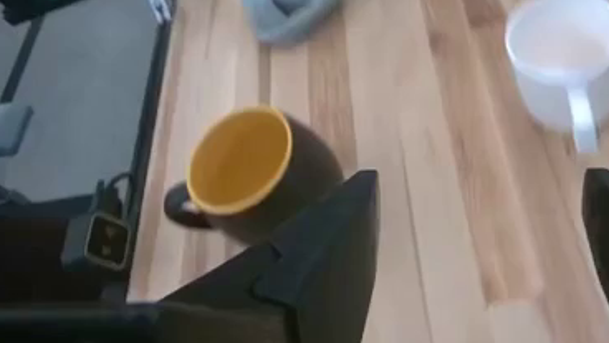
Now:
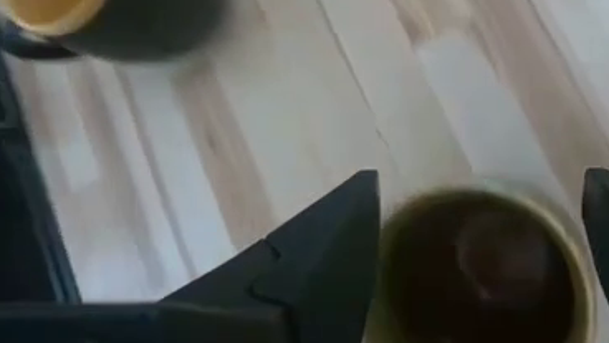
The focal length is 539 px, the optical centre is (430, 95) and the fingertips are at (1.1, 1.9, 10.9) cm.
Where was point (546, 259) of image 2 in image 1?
out of view
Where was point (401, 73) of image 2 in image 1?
[469, 324]
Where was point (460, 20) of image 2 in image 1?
[532, 291]
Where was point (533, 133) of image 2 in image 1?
out of view
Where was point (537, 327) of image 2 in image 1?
out of view
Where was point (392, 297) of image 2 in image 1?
out of view
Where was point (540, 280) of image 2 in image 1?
out of view
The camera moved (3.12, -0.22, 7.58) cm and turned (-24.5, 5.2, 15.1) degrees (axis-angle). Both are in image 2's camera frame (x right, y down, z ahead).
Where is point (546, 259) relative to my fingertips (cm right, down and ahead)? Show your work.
In image 1: out of view, so can't triangulate
Estimated depth ≈ 31.4 cm
Right of the camera = (x − centre x) × depth ÷ focal length = (546 − 430) × 31.4 ÷ 539 = 6.8 cm
Down from the camera = (y − centre y) × depth ÷ focal length = (259 − 95) × 31.4 ÷ 539 = 9.6 cm
Offset = (right, down, depth) − fingertips = (6.8, 9.6, 31.4) − (1.1, 1.9, 10.9) = (5.7, 7.7, 20.5) cm
Between the fingers? no
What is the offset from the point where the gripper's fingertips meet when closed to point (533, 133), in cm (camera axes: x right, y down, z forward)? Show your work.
In image 1: out of view, so can't triangulate
Estimated depth ≈ 33.2 cm
Right of the camera = (x − centre x) × depth ÷ focal length = (533 − 430) × 33.2 ÷ 539 = 6.3 cm
Down from the camera = (y − centre y) × depth ÷ focal length = (133 − 95) × 33.2 ÷ 539 = 2.3 cm
Offset = (right, down, depth) − fingertips = (6.3, 2.3, 33.2) − (1.1, 1.9, 10.9) = (5.2, 0.4, 22.3) cm
Between the fingers? no
